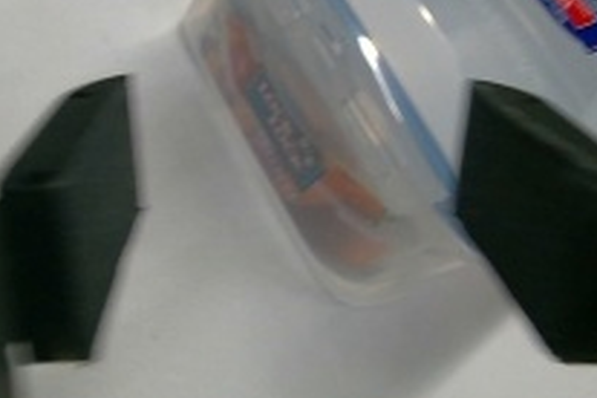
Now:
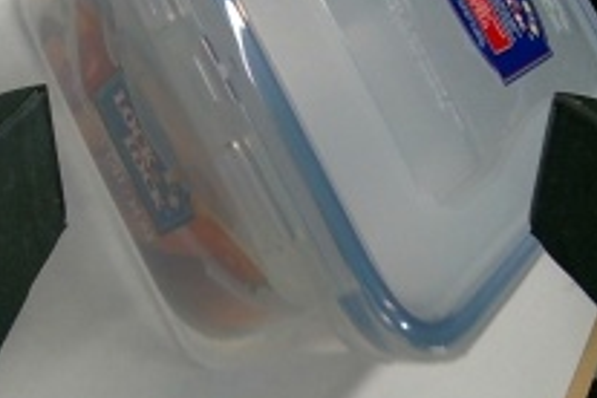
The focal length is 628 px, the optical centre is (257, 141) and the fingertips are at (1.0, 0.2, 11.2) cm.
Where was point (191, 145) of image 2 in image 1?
[319, 110]
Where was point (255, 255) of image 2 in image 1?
[374, 188]
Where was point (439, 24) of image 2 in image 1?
[522, 8]
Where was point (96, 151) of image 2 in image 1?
[248, 133]
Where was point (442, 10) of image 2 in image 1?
out of view
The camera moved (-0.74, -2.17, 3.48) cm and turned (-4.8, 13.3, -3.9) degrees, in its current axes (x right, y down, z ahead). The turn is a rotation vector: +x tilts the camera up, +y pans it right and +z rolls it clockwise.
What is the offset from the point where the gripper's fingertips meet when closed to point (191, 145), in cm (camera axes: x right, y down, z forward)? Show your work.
Same point in image 1: (319, 110)
Lens distortion: small
Without the rotation = (319, 110) rotated by (4.8, -13.3, 3.9) degrees = (176, 56)
Disparity in y = 56 - 145 = -89 px
Pixels from centre = 56 - 141 = -85 px
Depth = (focal length · move down - pixels from centre · move ahead) / disparity = (628 · (-2.17) - (-85) · 3.48) / (-89) = (-1362.76 - (-295.8)) / (-89) = -1066.96 / (-89) = 12.0 cm
Right of the camera = (x - centre x) · depth / focal length = (191 - 257) · 12.0 / 628 = -1.3 cm
Down from the camera = (y - centre y) · depth / focal length = (145 - 141) · 12.0 / 628 = 0.1 cm
From the fingertips = (right, down, depth) - fingertips = (-1.3, 0.1, 12.0) - (1.0, 0.2, 11.2) = (-2.3, -0.1, 0.8) cm
Between the fingers? maybe
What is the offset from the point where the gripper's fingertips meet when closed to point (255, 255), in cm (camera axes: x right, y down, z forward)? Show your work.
Same point in image 1: (374, 188)
Lens distortion: small
Without the rotation = (374, 188) rotated by (4.8, -13.3, 3.9) degrees = (225, 138)
Disparity in y = 138 - 255 = -117 px
Pixels from centre = 138 - 141 = -3 px
Depth = (focal length · move down - pixels from centre · move ahead) / disparity = (628 · (-2.17) - (-3) · 3.48) / (-117) = (-1362.76 - (-10.44)) / (-117) = -1352.32 / (-117) = 11.6 cm
Right of the camera = (x - centre x) · depth / focal length = (255 - 257) · 11.6 / 628 = 0.0 cm
Down from the camera = (y - centre y) · depth / focal length = (255 - 141) · 11.6 / 628 = 2.1 cm
From the fingertips = (right, down, depth) - fingertips = (0.0, 2.1, 11.6) - (1.0, 0.2, 11.2) = (-1.0, 1.9, 0.4) cm
Between the fingers? no
